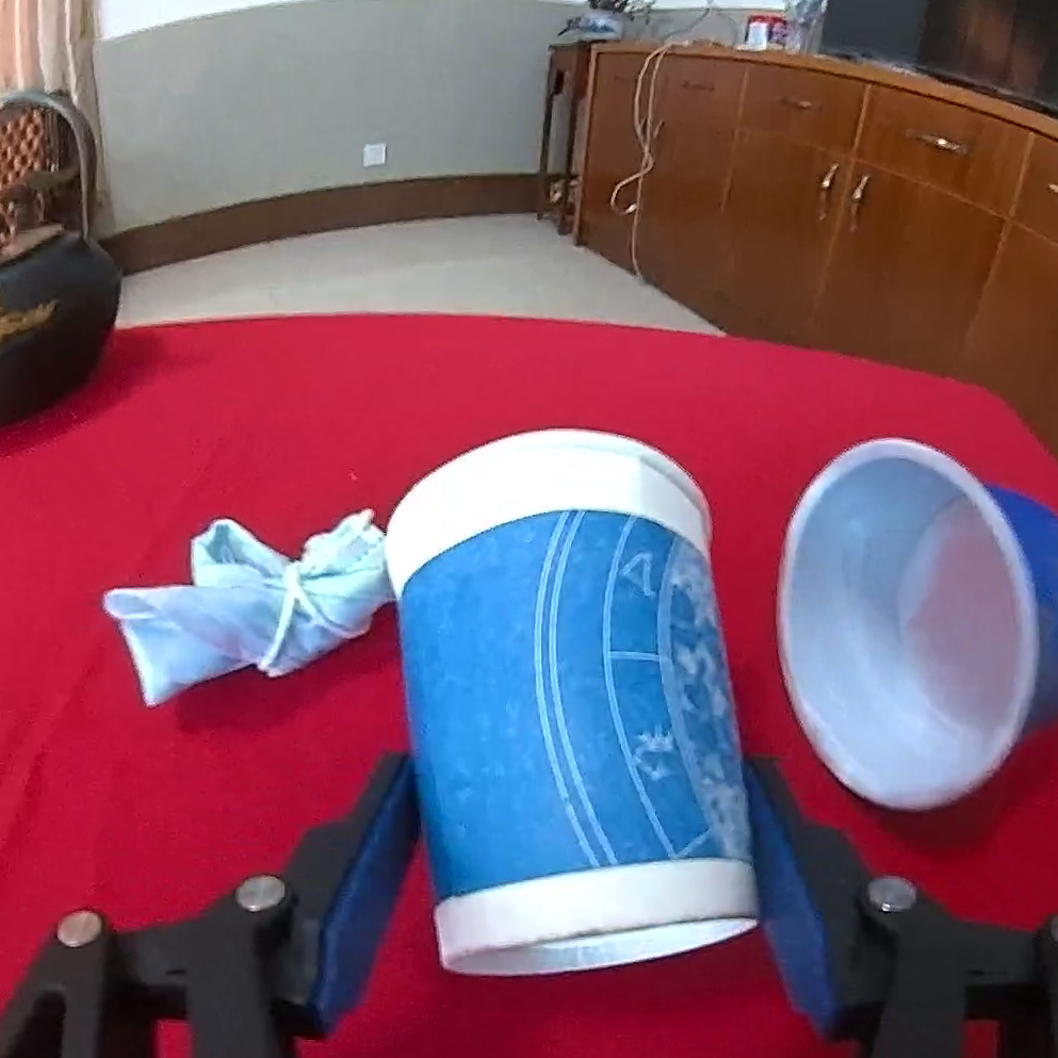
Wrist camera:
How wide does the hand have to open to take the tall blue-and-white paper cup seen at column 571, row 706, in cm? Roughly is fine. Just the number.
6

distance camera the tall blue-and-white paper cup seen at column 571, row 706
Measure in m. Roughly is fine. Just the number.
0.10

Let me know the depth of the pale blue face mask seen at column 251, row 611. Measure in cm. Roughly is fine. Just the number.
15

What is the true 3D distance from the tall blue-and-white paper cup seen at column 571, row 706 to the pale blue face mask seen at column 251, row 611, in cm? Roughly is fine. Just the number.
10

